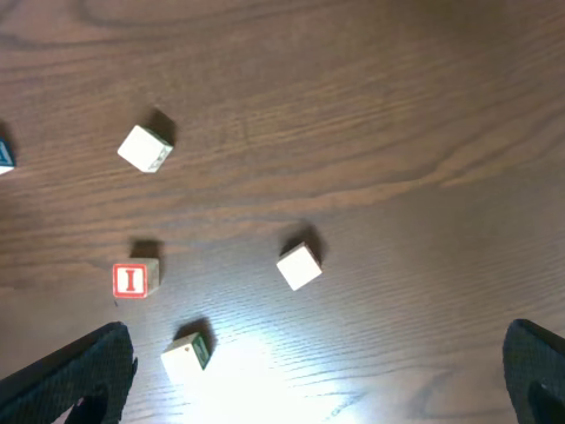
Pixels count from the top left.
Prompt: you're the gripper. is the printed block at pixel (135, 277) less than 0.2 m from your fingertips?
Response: no

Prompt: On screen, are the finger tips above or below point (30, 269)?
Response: below

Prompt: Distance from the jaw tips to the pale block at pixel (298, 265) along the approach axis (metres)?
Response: 0.219 m

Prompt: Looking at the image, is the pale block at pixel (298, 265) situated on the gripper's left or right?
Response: left

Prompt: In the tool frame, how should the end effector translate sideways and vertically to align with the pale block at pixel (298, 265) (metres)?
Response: left: 0.014 m and down: 0.116 m

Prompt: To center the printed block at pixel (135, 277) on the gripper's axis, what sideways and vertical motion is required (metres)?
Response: left: 0.159 m and down: 0.125 m

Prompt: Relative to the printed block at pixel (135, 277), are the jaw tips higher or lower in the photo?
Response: lower

